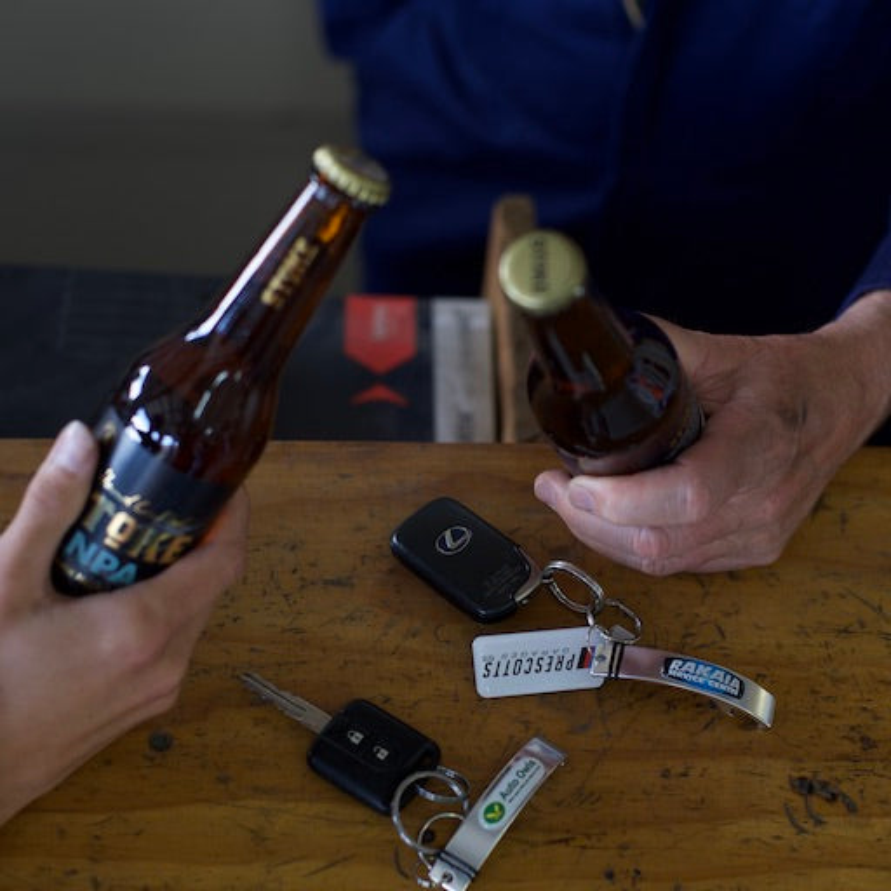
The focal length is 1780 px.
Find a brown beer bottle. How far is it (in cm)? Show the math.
Pixel: (213, 390)
Endpoints: (80, 592), (362, 157)
Size in the image = √((362 - 80)² + (592 - 157)²) = 518 px
Real size ≈ 18.7 cm
Distance from the camera = focal length × real size / size in the image = 1780 × 18.7 / 518 = 64.3 cm
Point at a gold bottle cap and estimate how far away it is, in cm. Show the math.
Pixel: (542, 272)
Endpoints: (500, 281), (585, 263)
Size in the image = √((585 - 500)² + (281 - 263)²) = 87 px
Real size ≈ 3.0 cm
Distance from the camera = focal length × real size / size in the image = 1780 × 3.0 / 87 = 61.4 cm
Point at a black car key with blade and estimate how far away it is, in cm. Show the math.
Pixel: (355, 743)
Endpoints: (239, 676), (427, 770)
Size in the image = √((427 - 239)² + (770 - 676)²) = 210 px
Real size ≈ 8.0 cm
Distance from the camera = focal length × real size / size in the image = 1780 × 8.0 / 210 = 67.8 cm
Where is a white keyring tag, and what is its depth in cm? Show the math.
Pixel: (533, 662)
Endpoints: (474, 667), (590, 658)
Size in the image = √((590 - 474)² + (667 - 658)²) = 116 px
Real size ≈ 4.7 cm
Distance from the camera = focal length × real size / size in the image = 1780 × 4.7 / 116 = 72.1 cm
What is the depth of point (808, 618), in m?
0.742
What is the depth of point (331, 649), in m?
0.716
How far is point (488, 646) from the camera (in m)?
0.715
